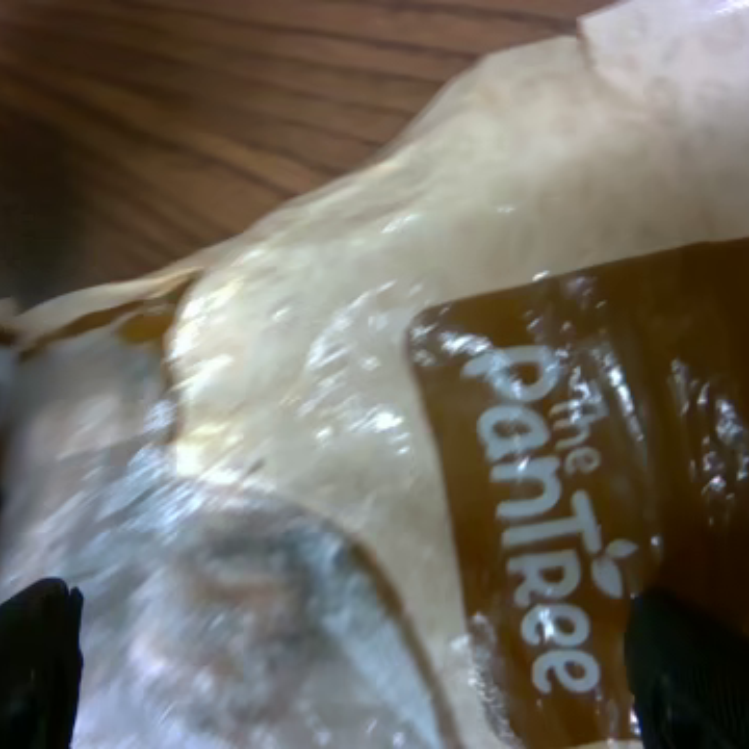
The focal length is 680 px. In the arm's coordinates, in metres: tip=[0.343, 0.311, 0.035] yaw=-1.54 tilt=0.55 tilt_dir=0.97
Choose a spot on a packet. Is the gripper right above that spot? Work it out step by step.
Packet: at (467, 408)
Spot straight below the gripper: (422, 569)
Error right in the picture ≈ 0.007 m
Error up in the picture ≈ 0.028 m
Picture right, in the arm's axes = (cos(yaw), sin(yaw)) = (cos(-1.54), sin(-1.54)) = (0.031, -1.000)
Picture up, in the arm's axes = (-sin(yaw), cos(yaw)) = (1.000, 0.031)
Move = error right × picture right + error up × picture up = 0.007 × (0.031, -1.000) + 0.028 × (1.000, 0.031) = (0.028, -0.006) m
New position = tip + move = (0.343, 0.311) + (0.028, -0.006) = (0.371, 0.305) m
Length of the move = √(0.028² + (-0.006)²) = 0.029 m
Lined up (within 0.02 m)? 0.029 ≥ 0.02, so no
